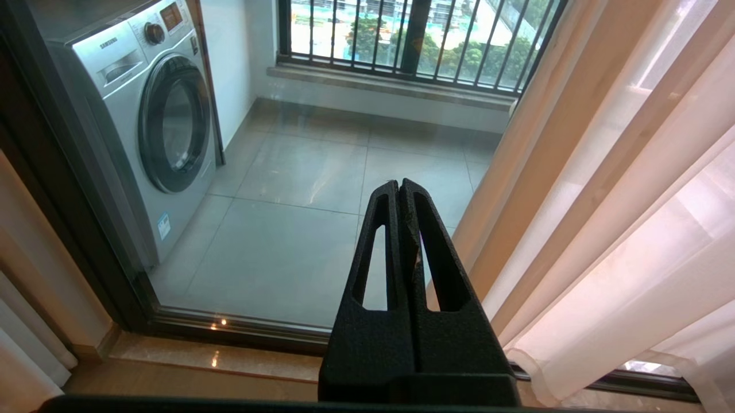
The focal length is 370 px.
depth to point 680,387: 120.4 cm
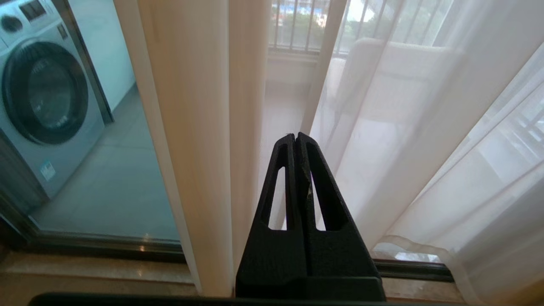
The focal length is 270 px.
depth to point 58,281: 95.5 cm
